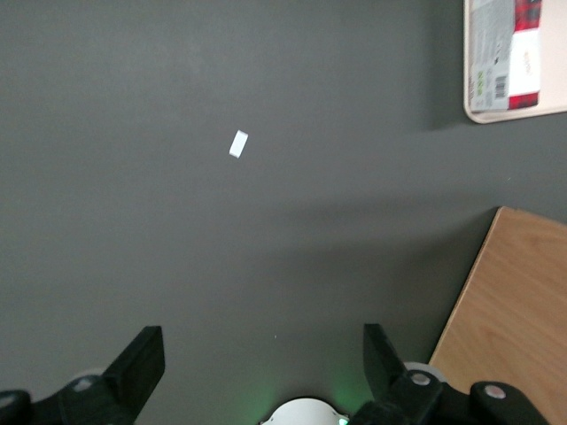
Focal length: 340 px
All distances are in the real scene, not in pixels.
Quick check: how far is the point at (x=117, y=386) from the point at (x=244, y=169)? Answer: It comes to 45.4 cm.
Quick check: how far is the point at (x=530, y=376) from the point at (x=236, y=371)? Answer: It comes to 46.7 cm.
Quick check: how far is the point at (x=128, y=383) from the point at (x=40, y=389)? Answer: It comes to 71.5 cm.
